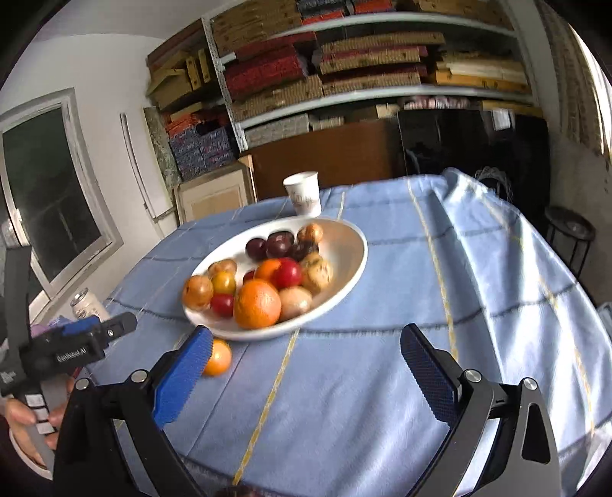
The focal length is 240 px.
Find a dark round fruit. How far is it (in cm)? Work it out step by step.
Pixel: (256, 246)
Edge pixels: (255, 237), (256, 261)
Apparent span = sqrt((256 - 255)^2 + (261 - 237)^2) = 24 px
Actual span ≈ 3.7 cm
Distance = focal length * actual span / apparent span = 240 * 3.7 / 24 = 37.0 cm
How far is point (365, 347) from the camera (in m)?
0.21
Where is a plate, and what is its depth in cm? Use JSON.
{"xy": [343, 246], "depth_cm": 33.3}
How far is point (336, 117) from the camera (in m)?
1.18
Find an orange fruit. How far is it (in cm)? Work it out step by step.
Pixel: (258, 301)
Edge pixels: (257, 278), (257, 328)
Apparent span = 328 - 278 = 50 px
Actual span ≈ 4.5 cm
Distance = focal length * actual span / apparent span = 240 * 4.5 / 50 = 21.6 cm
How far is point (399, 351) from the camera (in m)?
0.19
